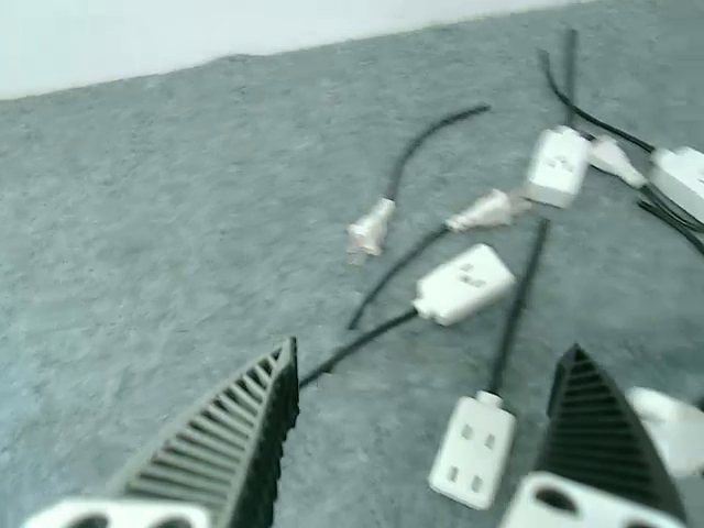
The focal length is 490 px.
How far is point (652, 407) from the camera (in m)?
0.137
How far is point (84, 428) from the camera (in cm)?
30.0
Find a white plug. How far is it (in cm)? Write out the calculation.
Position in the image: (561, 158)
Endpoints: (533, 158), (583, 174)
Size in the image = sqrt((583 - 533)**2 + (174 - 158)**2) = 52 px
Real size ~ 3.3 cm
Depth = focal length * real size / size in the image = 490 * 3.3 / 52 = 31.1 cm
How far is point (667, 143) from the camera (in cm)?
34.8
